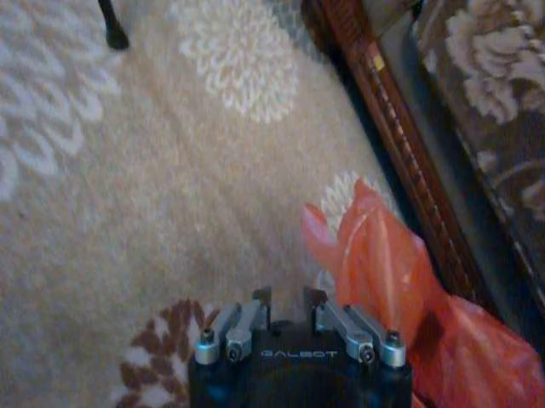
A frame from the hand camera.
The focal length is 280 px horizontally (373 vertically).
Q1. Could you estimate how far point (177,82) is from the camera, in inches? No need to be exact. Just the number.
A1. 20

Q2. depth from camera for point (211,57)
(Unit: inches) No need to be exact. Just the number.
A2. 23

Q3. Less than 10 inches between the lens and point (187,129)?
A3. nope

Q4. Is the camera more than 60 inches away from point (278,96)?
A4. nope

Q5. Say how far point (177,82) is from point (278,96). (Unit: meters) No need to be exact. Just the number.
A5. 0.26

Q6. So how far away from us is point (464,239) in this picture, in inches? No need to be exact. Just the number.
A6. 29

